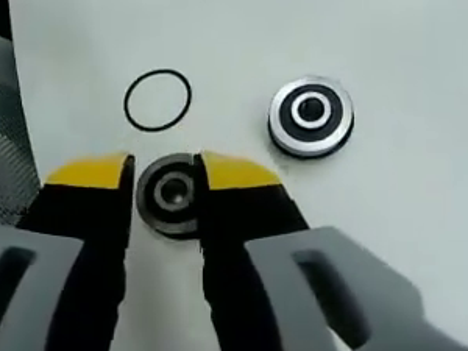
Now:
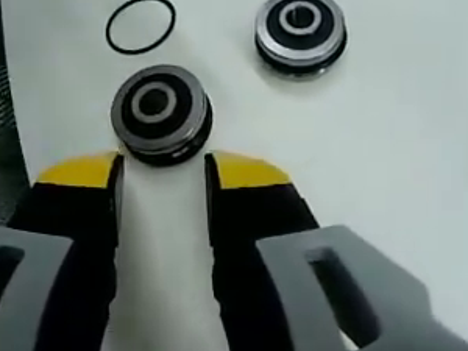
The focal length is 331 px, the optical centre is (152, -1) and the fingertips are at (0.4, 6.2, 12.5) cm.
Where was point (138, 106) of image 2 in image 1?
[159, 194]
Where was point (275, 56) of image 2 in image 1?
[288, 148]
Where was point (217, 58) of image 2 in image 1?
[233, 137]
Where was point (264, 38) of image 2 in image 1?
[277, 130]
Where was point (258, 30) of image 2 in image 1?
[270, 120]
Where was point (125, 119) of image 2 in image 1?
[148, 203]
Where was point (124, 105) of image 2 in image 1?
[146, 191]
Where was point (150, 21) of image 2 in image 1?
[167, 97]
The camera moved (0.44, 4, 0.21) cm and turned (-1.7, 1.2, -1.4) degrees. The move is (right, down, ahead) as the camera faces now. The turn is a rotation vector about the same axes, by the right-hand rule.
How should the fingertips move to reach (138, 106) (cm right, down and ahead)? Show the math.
In image 1: (159, 194)
Lens distortion: too large to triangulate
Depth by eye ≈ 13.1 cm
Right of the camera ≈ -0.6 cm
Down from the camera ≈ 4.4 cm
Offset = (right, down, depth) - fingertips = (-0.6, 4.4, 13.1) - (0.4, 6.2, 12.5) = (-1.0, -1.8, 0.6) cm
Between the fingers? maybe
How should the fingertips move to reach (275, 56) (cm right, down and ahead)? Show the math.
In image 1: (288, 148)
Lens distortion: too large to triangulate
Depth by eye ≈ 13.2 cm
Right of the camera ≈ 5.2 cm
Down from the camera ≈ 2.4 cm
Offset = (right, down, depth) - fingertips = (5.2, 2.4, 13.2) - (0.4, 6.2, 12.5) = (4.8, -3.8, 0.7) cm
Between the fingers? no
